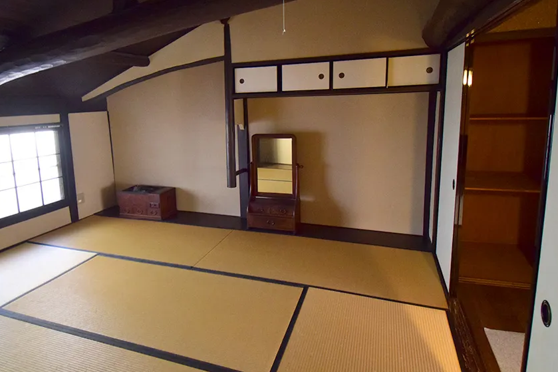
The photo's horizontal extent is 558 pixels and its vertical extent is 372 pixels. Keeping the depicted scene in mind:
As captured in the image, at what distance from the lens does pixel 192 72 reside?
4828mm

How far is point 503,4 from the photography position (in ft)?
5.82

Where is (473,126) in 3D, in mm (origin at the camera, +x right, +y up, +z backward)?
(1850, 592, -3450)

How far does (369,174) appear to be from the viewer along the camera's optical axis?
4.38 m

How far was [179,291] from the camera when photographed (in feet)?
10.2

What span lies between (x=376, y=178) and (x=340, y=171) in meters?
0.45

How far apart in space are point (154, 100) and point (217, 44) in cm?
172

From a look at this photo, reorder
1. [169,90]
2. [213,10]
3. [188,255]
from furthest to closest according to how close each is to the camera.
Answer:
[169,90]
[188,255]
[213,10]

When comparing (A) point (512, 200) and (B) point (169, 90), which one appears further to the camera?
(B) point (169, 90)

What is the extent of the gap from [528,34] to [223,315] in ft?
10.4

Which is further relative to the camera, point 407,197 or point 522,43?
point 407,197

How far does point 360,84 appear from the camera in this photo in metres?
3.61

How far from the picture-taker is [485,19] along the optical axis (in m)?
2.07

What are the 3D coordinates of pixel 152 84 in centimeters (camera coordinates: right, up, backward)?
(-200, 160, -503)

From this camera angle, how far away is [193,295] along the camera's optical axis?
306 cm

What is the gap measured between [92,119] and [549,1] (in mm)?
5494

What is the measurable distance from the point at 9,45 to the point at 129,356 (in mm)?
2887

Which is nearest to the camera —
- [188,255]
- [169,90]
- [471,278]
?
[471,278]

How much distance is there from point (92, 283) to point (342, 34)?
3.58 metres

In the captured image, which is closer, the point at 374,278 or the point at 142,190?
the point at 374,278

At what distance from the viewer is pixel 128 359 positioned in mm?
2315

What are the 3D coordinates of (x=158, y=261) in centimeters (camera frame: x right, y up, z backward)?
(-134, -82, -367)

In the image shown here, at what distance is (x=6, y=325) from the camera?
8.46ft
